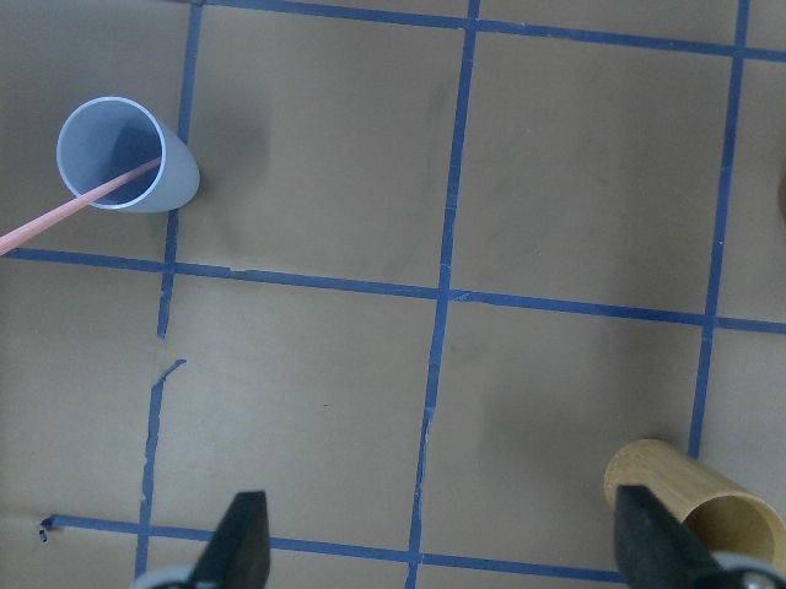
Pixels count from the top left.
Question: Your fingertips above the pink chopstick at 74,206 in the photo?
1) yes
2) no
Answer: 2) no

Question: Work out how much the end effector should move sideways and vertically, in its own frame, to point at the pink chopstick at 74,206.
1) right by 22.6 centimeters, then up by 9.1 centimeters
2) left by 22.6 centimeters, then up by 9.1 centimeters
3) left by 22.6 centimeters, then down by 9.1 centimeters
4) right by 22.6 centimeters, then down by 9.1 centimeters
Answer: 2) left by 22.6 centimeters, then up by 9.1 centimeters

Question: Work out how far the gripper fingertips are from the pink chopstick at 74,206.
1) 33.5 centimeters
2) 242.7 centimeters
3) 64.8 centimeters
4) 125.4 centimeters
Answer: 1) 33.5 centimeters

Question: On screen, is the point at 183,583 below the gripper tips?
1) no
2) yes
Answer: 2) yes

